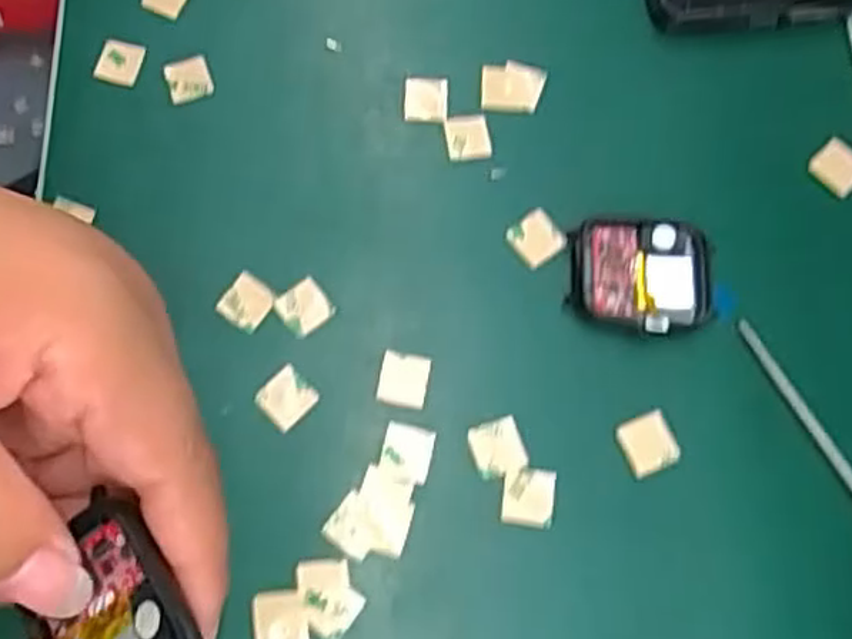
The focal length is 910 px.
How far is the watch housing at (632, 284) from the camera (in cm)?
30.4
